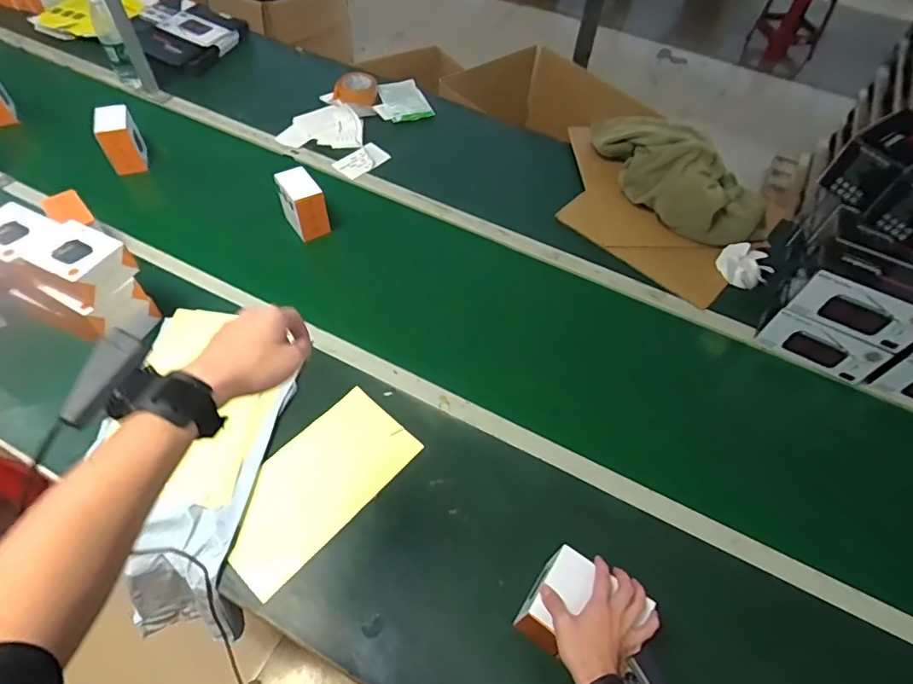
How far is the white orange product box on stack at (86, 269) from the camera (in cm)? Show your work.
Endpoints: (51, 228), (117, 290)
Real size: about 14.3 cm
Apparent size = sqrt((117 - 51)^2 + (290 - 228)^2) = 91 px
Focal length: about 510 px
Depth = focal length * real size / apparent size = 510 * 14.3 / 91 = 80.1 cm
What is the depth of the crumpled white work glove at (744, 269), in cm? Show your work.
Endpoints: (716, 268), (772, 268)
Real size: about 12.6 cm
Apparent size = 772 - 716 = 56 px
Depth = focal length * real size / apparent size = 510 * 12.6 / 56 = 114.8 cm
